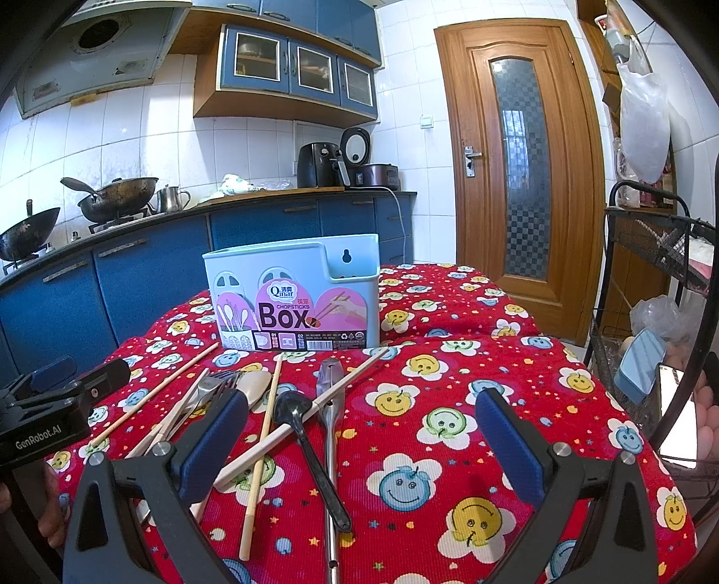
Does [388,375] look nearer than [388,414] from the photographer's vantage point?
No

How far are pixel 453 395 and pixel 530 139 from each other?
4.950 ft

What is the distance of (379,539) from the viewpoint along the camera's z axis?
0.312ft

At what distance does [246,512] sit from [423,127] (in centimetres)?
180.3

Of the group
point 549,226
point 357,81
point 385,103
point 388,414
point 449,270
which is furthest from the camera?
point 385,103

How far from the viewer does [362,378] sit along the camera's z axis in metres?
0.223

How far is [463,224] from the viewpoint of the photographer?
1.437 meters

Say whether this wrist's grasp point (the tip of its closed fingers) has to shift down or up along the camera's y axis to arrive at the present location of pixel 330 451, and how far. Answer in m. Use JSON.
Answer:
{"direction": "down", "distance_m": 0.043}

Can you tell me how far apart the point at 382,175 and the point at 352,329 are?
1417 millimetres

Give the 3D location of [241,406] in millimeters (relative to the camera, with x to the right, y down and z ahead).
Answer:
(-46, 37, 96)

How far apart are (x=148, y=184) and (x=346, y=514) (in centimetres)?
104.6

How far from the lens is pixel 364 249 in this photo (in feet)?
0.995

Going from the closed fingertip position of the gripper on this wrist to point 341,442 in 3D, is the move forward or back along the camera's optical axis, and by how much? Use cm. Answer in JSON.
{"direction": "forward", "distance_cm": 3.1}

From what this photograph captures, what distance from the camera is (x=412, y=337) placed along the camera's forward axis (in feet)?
1.048

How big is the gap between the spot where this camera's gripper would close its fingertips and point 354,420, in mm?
62

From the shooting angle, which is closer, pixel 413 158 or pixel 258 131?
pixel 258 131

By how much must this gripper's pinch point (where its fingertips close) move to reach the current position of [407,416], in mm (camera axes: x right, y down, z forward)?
(31, 34, 47)

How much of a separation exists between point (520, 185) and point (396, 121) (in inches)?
34.19

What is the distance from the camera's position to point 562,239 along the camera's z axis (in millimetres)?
1117

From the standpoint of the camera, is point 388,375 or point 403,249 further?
point 403,249

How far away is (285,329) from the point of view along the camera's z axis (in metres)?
0.275

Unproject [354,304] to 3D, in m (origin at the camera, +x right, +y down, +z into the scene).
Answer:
(-0.005, -0.007, 0.265)

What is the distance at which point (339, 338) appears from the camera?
277mm

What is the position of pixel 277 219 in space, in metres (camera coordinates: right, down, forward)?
(-0.298, -0.329, 0.915)

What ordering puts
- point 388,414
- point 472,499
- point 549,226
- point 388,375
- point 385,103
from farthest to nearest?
point 385,103, point 549,226, point 388,375, point 388,414, point 472,499

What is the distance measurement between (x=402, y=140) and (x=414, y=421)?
175.5cm

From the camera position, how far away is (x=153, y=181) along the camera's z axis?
0.676 meters
